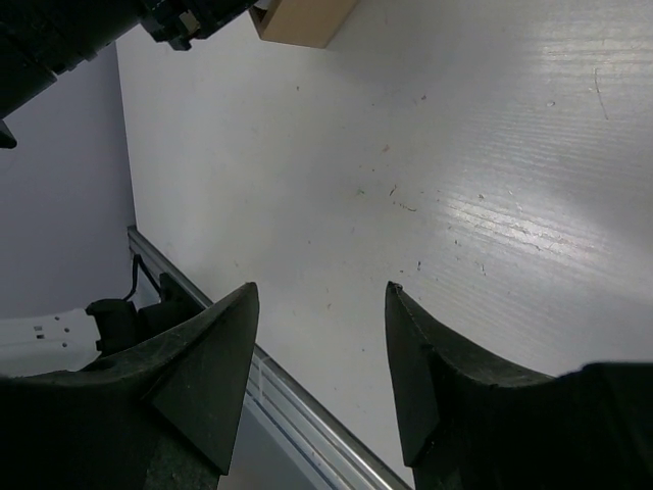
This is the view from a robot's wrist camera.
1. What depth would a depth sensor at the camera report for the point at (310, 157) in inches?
12.8 in
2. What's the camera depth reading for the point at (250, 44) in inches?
14.2 in
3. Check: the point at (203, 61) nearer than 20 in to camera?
yes
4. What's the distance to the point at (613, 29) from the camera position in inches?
6.4 in
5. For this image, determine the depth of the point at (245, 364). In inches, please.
5.0 in
